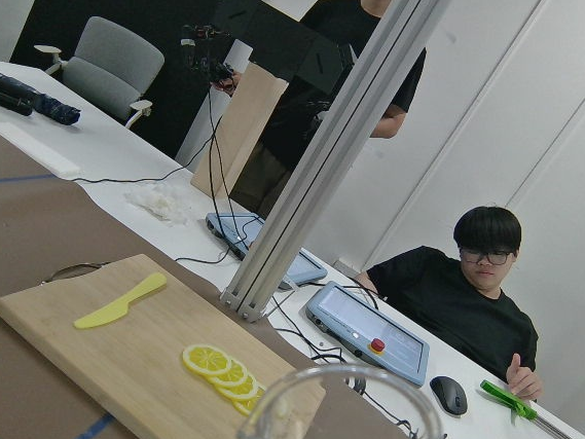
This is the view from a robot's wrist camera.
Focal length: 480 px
Question: Which is nearest the camera out of point (518, 86) and point (116, 270)?
Answer: point (116, 270)

Question: Estimate depth: point (300, 292). (in inches) No need to be exact.
Answer: 45 inches

Question: What's the depth to point (220, 424) in inches? No need to be exact.
Answer: 19 inches

Question: What's the straight distance from point (220, 424) over to point (116, 270) in inches? No need to be exact.
Answer: 10 inches

Question: From the camera's point of view, is point (300, 62) or point (94, 249) farther away?
Answer: point (300, 62)

Question: Report the depth value at point (364, 344). (in inches) No need to be exact.
Answer: 40 inches

